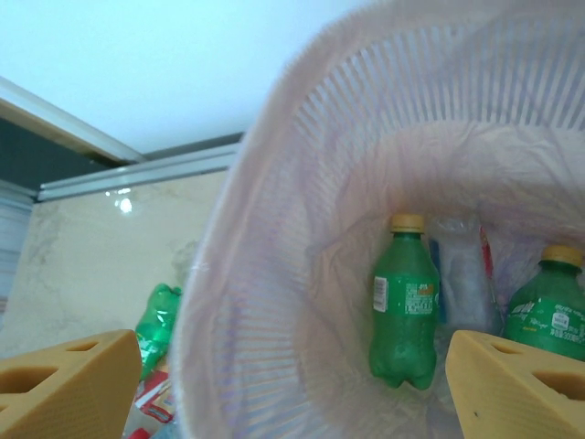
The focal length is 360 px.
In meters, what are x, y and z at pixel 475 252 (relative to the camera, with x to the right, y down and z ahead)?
(0.180, 0.035, 0.348)

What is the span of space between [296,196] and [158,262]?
450 mm

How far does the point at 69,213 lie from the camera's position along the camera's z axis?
74.6 cm

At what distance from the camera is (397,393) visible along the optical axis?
32.3 cm

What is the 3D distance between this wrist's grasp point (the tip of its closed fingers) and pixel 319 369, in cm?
18.8

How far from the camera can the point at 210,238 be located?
175 millimetres

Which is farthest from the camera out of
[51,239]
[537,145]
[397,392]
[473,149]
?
[51,239]

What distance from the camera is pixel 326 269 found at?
10.90 inches

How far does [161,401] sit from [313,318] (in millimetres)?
296

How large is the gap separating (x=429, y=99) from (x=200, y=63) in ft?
1.242

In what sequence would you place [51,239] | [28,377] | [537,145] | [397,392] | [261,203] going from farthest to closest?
[51,239] > [397,392] > [537,145] > [261,203] > [28,377]

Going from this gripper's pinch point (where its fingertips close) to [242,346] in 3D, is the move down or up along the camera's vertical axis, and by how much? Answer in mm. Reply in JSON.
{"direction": "down", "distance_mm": 36}

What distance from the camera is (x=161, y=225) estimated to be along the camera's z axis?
61.8cm

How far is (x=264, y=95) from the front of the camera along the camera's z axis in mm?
565

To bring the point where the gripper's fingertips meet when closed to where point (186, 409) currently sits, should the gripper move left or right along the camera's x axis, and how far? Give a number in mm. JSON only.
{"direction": "left", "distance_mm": 46}

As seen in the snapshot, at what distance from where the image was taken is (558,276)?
0.315 metres

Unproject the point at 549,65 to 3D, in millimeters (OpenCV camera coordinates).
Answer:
(126, -74, 173)

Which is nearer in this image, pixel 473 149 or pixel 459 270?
pixel 473 149

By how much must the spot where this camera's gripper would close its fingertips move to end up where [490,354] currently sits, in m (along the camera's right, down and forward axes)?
(0.042, -0.005, -0.018)

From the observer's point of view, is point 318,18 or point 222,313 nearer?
point 222,313

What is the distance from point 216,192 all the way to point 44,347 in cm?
44.4

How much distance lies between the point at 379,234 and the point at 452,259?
0.263ft

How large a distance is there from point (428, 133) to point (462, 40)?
8.5 centimetres

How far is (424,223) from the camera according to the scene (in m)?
0.348

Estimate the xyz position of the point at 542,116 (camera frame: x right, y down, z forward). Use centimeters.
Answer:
(14.6, -5.8, 20.6)

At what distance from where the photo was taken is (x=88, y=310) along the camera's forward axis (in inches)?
25.11

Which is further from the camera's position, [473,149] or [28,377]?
[473,149]
